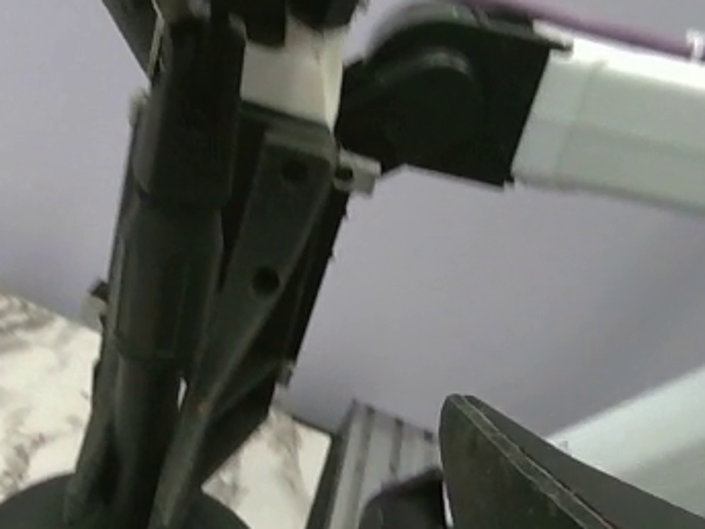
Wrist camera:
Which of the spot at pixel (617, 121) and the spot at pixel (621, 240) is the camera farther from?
The spot at pixel (621, 240).

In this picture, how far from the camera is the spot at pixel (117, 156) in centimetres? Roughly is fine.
70 centimeters.

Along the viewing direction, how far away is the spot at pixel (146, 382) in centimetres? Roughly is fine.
20 centimeters.

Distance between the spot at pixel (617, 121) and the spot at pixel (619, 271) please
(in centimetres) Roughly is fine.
40 centimeters.

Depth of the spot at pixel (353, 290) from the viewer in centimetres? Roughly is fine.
72 centimeters.

